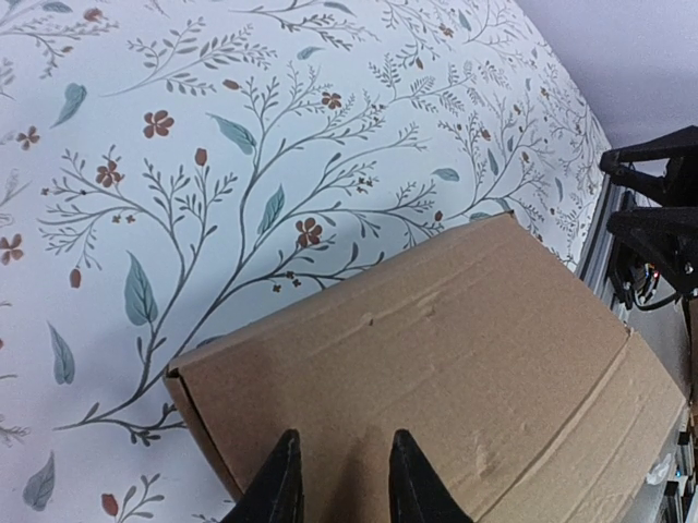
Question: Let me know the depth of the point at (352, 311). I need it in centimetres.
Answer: 12.7 centimetres

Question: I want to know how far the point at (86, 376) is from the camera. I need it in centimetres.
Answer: 12.5 centimetres

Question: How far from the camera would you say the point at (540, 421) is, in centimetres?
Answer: 10.8 centimetres

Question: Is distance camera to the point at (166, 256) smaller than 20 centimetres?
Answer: yes

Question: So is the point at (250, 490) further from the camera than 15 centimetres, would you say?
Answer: no

